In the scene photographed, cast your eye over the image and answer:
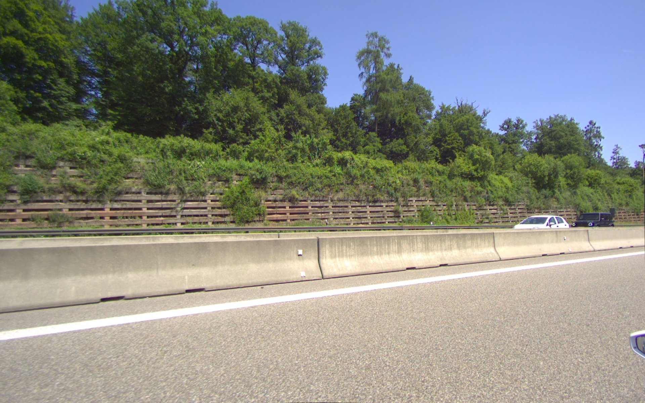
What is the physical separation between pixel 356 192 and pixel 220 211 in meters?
14.5

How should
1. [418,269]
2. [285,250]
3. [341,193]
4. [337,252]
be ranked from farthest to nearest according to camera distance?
[341,193]
[418,269]
[337,252]
[285,250]

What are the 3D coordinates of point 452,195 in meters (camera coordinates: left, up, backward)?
(-17.07, 1.08, -44.25)

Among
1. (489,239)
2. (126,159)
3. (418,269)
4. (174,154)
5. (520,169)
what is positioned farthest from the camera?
(520,169)

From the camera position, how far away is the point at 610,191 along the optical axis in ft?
230

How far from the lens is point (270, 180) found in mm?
31679

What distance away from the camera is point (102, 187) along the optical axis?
951 inches

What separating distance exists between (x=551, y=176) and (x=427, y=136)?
91.3 ft

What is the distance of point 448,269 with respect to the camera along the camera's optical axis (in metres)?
7.78

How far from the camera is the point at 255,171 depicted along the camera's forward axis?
30.6 meters

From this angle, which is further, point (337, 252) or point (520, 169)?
point (520, 169)

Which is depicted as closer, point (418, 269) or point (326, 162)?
point (418, 269)

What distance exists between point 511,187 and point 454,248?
49385mm

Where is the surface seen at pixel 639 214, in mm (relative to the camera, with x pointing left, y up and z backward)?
(-72053, -2209, -75798)

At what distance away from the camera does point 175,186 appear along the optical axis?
26.7 meters

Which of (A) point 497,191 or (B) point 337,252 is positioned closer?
(B) point 337,252

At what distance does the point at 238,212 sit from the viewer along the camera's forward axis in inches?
1125

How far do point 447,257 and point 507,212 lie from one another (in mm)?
47675

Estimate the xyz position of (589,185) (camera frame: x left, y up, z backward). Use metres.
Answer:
(-52.75, 3.52, -66.05)

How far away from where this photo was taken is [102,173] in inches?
953

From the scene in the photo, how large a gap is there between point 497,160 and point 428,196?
47.3 m

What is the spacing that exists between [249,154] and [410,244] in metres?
25.7

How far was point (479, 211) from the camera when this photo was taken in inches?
1809
